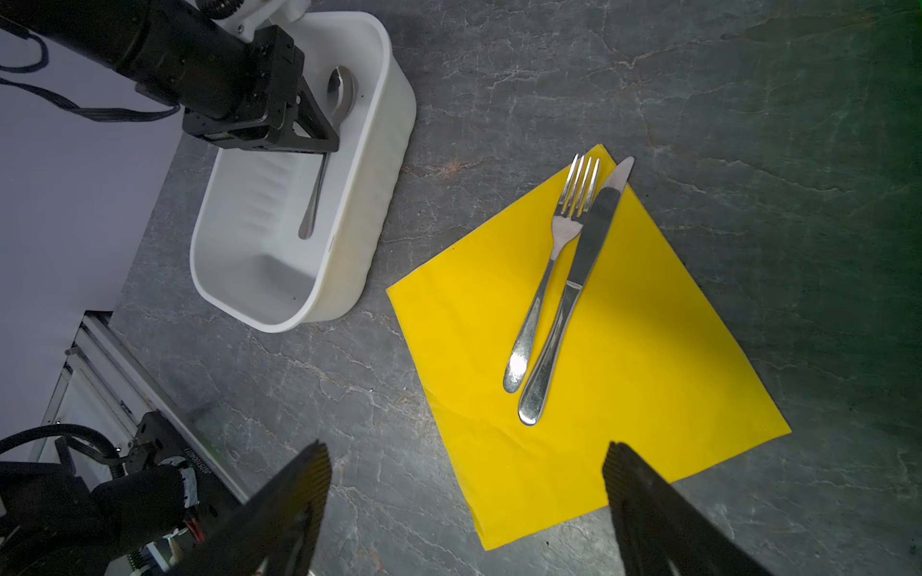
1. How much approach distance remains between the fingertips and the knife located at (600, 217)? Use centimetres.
The knife located at (600, 217): 16.0 cm.
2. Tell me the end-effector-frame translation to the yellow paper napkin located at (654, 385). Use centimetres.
Go 12.1 cm right, 6.1 cm down and 9.1 cm forward.
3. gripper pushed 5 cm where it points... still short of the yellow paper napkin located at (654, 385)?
Yes
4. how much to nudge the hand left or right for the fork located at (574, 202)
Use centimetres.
Best guess: 8.3 cm right.
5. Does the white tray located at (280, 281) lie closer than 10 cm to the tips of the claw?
No
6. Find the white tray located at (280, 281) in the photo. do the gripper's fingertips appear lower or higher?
In the photo, the gripper's fingertips appear lower than the white tray located at (280, 281).
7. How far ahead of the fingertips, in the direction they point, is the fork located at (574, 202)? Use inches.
6.8 in in the pointing direction.
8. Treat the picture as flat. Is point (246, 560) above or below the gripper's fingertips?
Point (246, 560) appears below the gripper's fingertips in the picture.
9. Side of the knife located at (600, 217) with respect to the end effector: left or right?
I'd say right.
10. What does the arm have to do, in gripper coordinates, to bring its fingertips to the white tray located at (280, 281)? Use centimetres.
The hand-frame displacement from the fingertips to the white tray located at (280, 281) is 18.7 cm left, 6.5 cm down and 23.6 cm forward.
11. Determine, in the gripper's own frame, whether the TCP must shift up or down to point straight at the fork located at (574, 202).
In gripper coordinates, pointing straight at the fork located at (574, 202) requires the gripper to move up.
